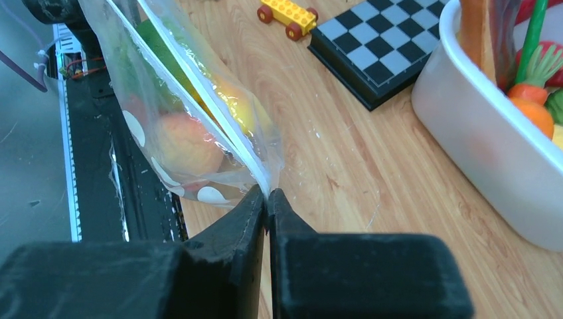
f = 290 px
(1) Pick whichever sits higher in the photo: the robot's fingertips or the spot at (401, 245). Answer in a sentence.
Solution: The robot's fingertips are higher in the photo.
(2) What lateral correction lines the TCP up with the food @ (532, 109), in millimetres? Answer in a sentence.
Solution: The lateral offset of the food @ (532, 109) from the gripper fingertips is 291 millimetres to the right.
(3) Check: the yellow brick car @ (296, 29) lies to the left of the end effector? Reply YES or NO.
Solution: NO
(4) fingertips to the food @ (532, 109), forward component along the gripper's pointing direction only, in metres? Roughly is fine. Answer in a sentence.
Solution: The along-axis distance from the fingertips to the food @ (532, 109) works out to 0.16 metres.
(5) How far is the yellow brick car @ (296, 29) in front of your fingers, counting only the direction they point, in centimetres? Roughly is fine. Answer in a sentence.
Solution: To be level with the yellow brick car @ (296, 29), the gripper must still advance 38 centimetres.
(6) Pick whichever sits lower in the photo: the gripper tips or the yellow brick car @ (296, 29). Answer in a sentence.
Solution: In the photo, the gripper tips appear lower than the yellow brick car @ (296, 29).
